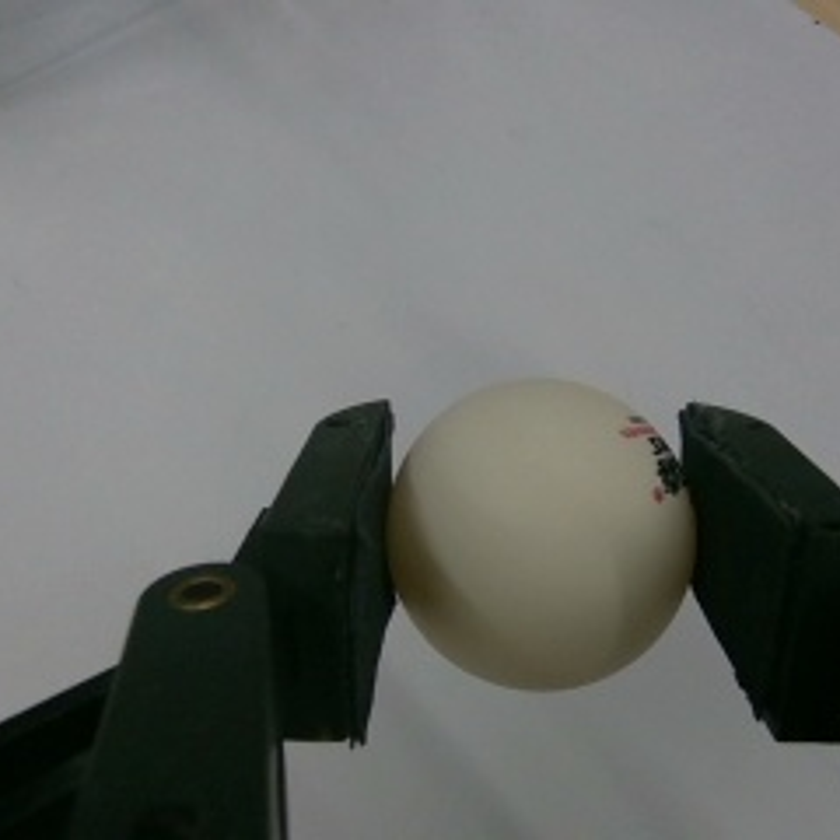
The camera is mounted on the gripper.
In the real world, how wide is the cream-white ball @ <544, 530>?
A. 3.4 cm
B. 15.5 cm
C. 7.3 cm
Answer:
A. 3.4 cm
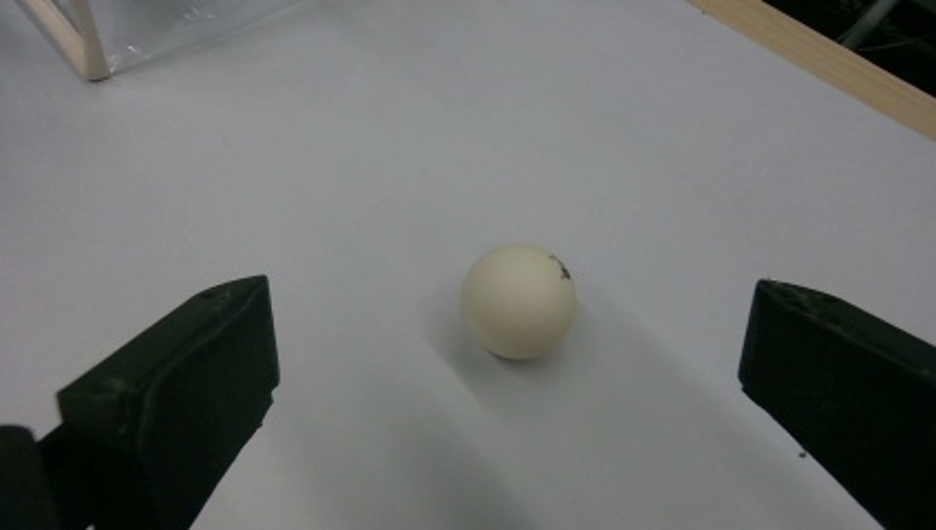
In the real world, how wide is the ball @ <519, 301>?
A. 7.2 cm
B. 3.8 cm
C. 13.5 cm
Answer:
B. 3.8 cm
